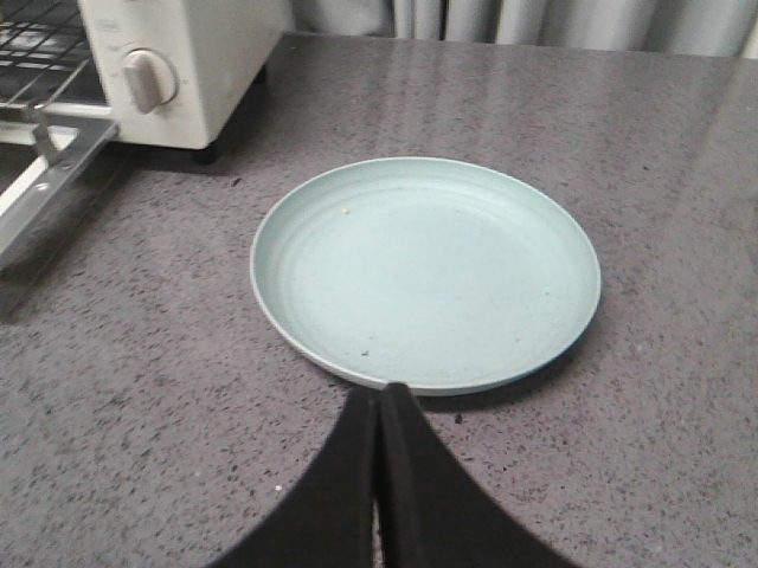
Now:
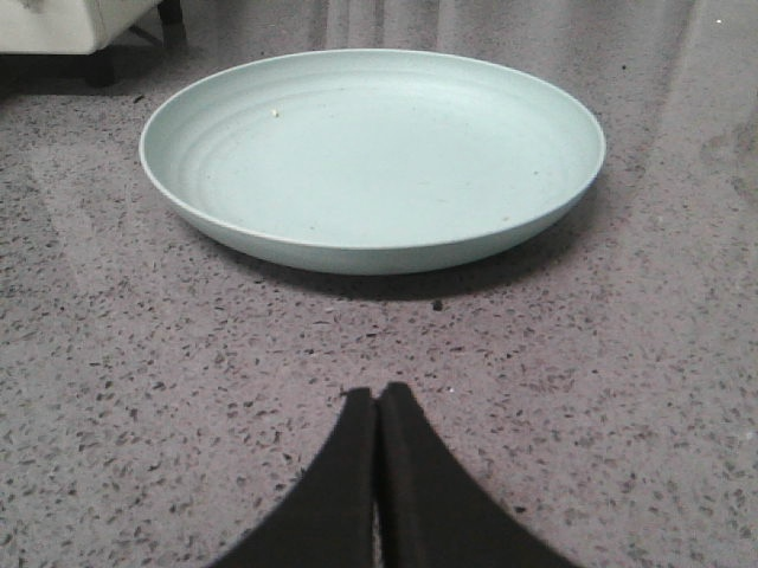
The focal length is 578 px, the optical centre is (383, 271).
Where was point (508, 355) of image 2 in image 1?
[504, 468]
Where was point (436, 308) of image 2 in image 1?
[457, 421]
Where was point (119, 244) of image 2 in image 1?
[232, 341]
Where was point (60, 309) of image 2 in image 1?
[196, 400]
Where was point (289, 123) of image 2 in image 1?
[356, 222]
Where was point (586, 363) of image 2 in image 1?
[558, 480]
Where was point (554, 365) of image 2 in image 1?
[535, 479]
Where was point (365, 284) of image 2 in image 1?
hidden
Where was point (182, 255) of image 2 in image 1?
[277, 355]
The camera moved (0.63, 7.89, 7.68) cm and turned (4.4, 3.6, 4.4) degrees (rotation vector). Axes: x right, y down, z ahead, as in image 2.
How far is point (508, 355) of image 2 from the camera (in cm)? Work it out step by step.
Same point in image 1: (504, 468)
Lens distortion: small
Corrected for the turn = (504, 468) rotated by (-4.4, -3.6, -4.4) degrees = (486, 507)
Disparity in y = 507 - 355 = 152 px
Pixels from centre = 507 - 271 = 236 px
Depth = (focal length · move down - pixels from centre · move ahead) / disparity = (578 · 7.89 - 236 · 7.68) / 152 = (4560.42 - 1812.48) / 152 = 2747.94 / 152 = 18.1 cm
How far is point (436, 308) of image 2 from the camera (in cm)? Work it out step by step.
Same point in image 1: (457, 421)
Lens distortion: small
Corrected for the turn = (457, 421) rotated by (-4.4, -3.6, -4.4) degrees = (435, 463)
Disparity in y = 463 - 308 = 155 px
Pixels from centre = 463 - 271 = 192 px
Depth = (focal length · move down - pixels from centre · move ahead) / disparity = (578 · 7.89 - 192 · 7.68) / 155 = (4560.42 - 1474.56) / 155 = 3085.86 / 155 = 19.9 cm
